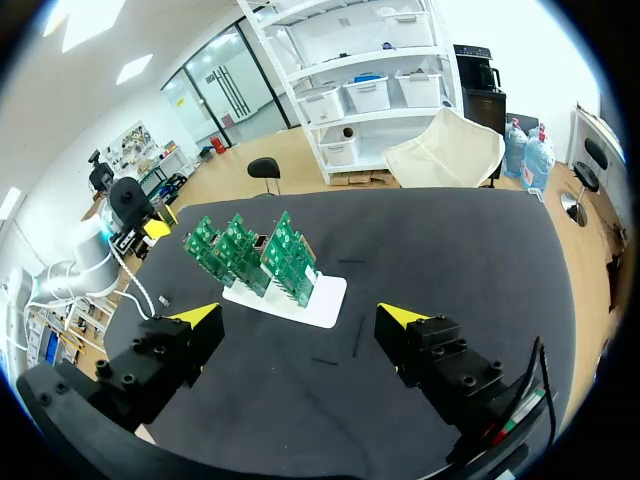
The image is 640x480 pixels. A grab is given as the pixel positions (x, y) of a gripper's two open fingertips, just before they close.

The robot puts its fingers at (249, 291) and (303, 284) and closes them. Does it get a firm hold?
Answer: No

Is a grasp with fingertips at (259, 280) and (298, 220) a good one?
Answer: Yes

